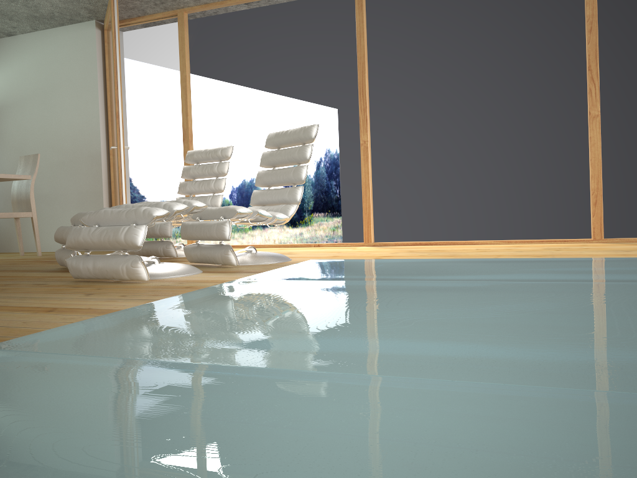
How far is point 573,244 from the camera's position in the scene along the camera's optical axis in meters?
4.36

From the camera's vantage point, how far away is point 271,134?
169 inches

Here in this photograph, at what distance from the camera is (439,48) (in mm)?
4762

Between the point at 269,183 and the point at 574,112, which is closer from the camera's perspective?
the point at 269,183

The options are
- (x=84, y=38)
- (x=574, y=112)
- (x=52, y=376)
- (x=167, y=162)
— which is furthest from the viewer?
(x=167, y=162)

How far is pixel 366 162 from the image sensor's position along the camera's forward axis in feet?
16.4

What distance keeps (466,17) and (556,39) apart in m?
0.75

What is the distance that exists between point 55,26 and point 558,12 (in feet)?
16.6

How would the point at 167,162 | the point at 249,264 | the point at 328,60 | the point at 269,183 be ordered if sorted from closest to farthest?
the point at 249,264 < the point at 269,183 < the point at 328,60 < the point at 167,162

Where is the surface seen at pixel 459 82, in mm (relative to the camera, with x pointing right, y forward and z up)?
(1205, 4716, 1196)

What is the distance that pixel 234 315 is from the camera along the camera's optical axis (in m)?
1.84

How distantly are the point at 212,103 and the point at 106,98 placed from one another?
1.30 metres

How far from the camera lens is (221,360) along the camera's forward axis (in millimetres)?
1276

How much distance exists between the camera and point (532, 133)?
453 centimetres

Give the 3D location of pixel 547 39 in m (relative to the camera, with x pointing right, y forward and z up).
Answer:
(1.85, 4.47, 1.48)

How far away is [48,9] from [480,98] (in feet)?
14.0

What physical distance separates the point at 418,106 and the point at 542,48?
108 centimetres

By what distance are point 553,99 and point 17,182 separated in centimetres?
509

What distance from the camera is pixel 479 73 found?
15.3 ft

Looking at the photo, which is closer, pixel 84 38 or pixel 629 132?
pixel 629 132

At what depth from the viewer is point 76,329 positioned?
1699 millimetres

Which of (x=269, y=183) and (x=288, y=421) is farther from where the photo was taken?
(x=269, y=183)

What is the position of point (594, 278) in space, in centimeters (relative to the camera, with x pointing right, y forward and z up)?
(119, 238, -24)
